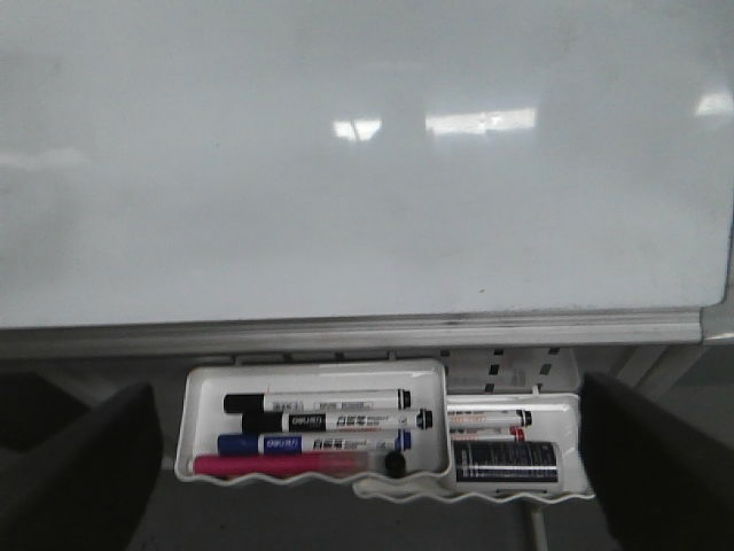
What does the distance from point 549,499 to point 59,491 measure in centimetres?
44.2

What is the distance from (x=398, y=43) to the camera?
0.249 meters

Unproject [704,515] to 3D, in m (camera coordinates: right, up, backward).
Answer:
(0.046, -0.035, -0.079)

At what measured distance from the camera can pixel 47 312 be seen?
30.1cm

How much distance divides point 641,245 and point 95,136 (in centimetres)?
26.6

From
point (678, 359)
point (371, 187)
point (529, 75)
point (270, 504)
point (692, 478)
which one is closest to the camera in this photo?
point (692, 478)

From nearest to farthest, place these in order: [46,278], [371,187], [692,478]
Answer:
[692,478], [371,187], [46,278]

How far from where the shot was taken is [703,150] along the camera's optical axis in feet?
0.838

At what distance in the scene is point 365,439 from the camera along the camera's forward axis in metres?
0.414

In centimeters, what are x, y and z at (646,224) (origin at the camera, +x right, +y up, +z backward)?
(13.0, 1.8, -26.8)

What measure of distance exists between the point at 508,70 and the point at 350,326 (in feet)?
0.475

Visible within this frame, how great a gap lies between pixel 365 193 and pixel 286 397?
0.220 meters

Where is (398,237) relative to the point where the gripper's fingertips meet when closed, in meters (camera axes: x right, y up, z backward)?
(0.013, 0.045, -0.159)

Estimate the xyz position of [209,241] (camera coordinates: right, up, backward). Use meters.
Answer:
(-0.082, 0.011, -0.283)

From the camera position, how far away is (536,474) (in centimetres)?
44.7

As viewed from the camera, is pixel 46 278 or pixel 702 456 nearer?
pixel 702 456

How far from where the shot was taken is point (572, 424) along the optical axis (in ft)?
1.600

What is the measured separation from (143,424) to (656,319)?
0.832ft

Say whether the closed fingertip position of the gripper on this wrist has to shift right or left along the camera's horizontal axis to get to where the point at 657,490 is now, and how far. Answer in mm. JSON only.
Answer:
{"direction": "right", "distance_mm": 45}

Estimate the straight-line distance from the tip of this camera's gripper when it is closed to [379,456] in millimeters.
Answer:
312

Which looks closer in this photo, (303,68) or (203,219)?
(303,68)

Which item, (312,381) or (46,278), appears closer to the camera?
(46,278)

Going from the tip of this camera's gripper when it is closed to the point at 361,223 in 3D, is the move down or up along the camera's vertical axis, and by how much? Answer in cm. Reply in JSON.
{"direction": "up", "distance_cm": 5.2}

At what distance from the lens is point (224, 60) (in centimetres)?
25.5

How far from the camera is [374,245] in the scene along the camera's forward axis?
0.915ft

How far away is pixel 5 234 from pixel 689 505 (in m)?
0.315

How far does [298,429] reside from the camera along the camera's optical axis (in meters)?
0.419
